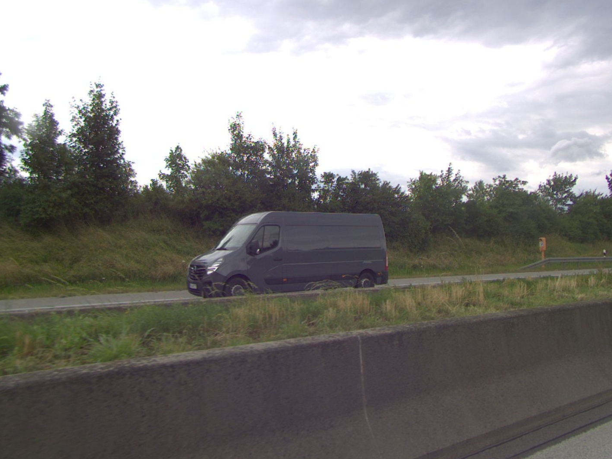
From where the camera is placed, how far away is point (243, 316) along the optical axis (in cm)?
331

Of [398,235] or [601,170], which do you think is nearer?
[398,235]

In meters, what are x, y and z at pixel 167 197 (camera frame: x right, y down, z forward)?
(-7.54, -1.65, 22.71)

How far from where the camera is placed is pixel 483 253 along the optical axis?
32.3 m

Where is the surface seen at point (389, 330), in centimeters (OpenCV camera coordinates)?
(57, 67, 299)

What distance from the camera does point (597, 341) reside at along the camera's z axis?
4.65m

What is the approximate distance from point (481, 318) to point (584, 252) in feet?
144

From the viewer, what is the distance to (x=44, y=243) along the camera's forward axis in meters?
17.2

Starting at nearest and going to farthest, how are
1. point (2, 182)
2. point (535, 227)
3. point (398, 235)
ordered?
point (398, 235), point (2, 182), point (535, 227)

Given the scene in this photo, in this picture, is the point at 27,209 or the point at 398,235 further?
the point at 27,209

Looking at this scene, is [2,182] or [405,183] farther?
[405,183]

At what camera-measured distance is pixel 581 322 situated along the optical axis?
4539 mm

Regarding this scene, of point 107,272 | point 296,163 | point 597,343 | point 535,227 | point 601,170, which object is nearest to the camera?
point 597,343

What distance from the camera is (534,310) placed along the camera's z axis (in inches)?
158

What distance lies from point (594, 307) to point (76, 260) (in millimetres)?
17540

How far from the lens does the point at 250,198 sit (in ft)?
79.8

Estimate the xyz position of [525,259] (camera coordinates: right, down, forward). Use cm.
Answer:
(1668, 220, 3399)

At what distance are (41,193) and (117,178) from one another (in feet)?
11.3

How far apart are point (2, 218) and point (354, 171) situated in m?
22.0

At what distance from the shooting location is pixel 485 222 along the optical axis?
37194 mm

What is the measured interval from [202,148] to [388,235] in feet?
47.5

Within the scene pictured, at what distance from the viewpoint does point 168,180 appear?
2298 centimetres

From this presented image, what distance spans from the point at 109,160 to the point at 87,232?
3.93 metres
